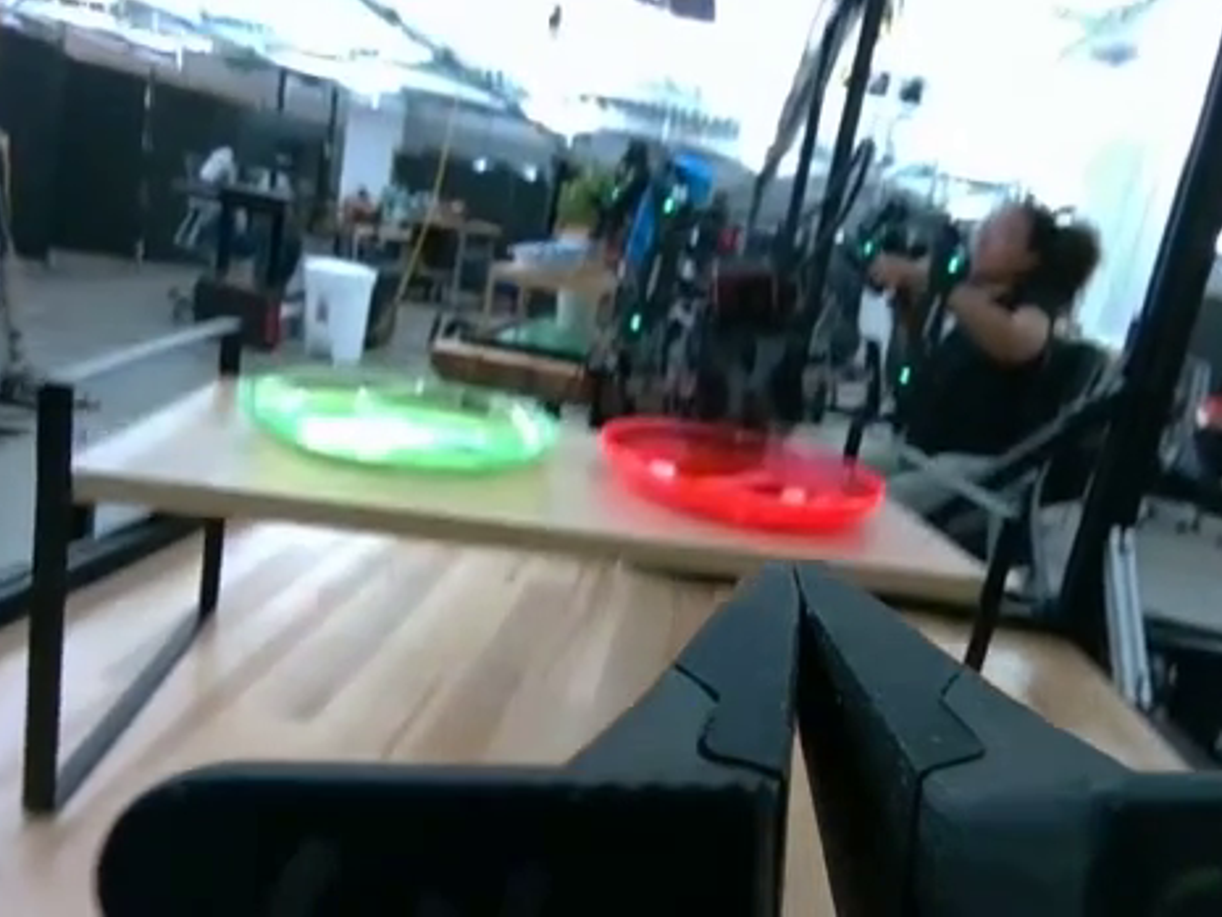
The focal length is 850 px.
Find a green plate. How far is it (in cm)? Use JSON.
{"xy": [390, 419], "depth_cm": 45.2}
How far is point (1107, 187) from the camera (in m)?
3.908
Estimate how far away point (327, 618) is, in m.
0.548
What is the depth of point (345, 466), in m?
0.379
